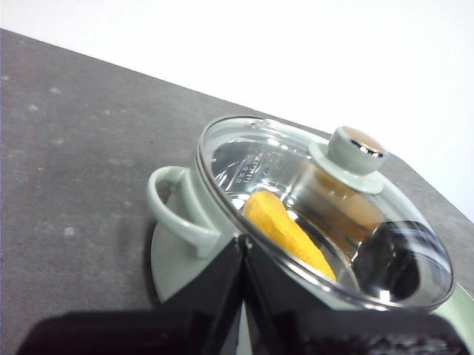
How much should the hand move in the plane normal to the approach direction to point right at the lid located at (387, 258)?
right 5.8 in, down 4.9 in
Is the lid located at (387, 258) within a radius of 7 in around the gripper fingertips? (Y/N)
N
